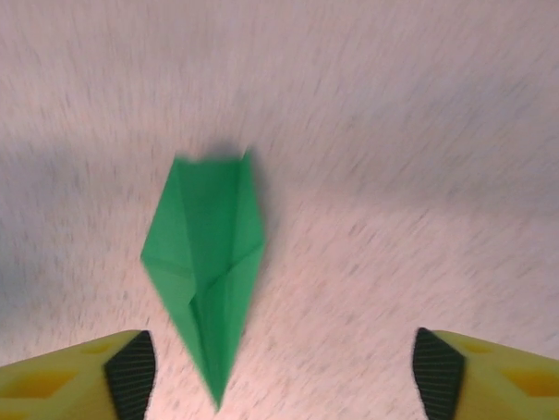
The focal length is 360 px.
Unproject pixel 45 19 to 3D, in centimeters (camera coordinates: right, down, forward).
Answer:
(-24.8, -20.2, 38.3)

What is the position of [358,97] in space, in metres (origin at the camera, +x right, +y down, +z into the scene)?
(0.071, -0.101, 0.327)

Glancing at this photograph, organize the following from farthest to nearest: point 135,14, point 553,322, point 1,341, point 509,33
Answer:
1. point 135,14
2. point 509,33
3. point 1,341
4. point 553,322

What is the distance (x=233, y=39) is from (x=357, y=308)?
27.6cm

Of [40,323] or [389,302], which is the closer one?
[389,302]

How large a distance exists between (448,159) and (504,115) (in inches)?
2.54

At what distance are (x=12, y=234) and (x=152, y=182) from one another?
13.7cm

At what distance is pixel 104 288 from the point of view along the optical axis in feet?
1.001

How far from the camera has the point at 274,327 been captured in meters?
0.285

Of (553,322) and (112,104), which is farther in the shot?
(112,104)

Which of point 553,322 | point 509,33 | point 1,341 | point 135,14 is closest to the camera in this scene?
point 553,322

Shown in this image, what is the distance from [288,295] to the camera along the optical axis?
0.290 meters

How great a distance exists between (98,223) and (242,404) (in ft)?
0.644

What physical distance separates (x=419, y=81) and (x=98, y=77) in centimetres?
30.9

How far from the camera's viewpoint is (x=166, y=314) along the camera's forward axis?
11.61 inches

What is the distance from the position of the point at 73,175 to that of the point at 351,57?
0.281 m

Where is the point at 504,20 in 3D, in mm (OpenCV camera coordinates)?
(209, -175, 333)

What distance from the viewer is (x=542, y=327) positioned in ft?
0.877

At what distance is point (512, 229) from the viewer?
287 millimetres

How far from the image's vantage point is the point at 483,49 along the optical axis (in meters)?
0.328

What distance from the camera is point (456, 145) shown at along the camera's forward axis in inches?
12.13

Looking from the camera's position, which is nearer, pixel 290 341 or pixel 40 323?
pixel 290 341

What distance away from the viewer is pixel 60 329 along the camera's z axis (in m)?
0.300
